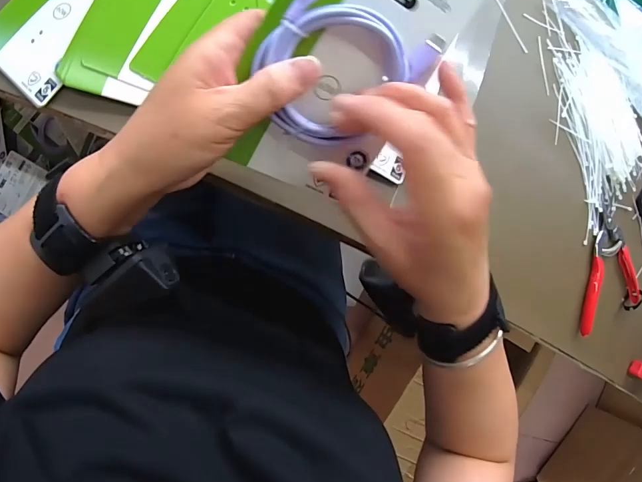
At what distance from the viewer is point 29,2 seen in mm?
211

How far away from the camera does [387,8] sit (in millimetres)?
196

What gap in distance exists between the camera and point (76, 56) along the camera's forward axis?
22.9 centimetres

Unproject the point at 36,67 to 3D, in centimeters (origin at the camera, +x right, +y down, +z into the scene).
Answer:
(-19.9, -13.3, 22.2)

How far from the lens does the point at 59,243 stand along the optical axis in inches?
7.39

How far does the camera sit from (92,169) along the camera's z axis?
18.4 centimetres

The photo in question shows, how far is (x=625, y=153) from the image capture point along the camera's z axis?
1.190 feet

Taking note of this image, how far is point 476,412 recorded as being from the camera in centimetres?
27.4

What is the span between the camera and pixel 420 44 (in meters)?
0.206

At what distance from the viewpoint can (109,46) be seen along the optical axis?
234mm

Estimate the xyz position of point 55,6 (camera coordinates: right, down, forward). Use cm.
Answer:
(-19.1, -18.3, 22.0)
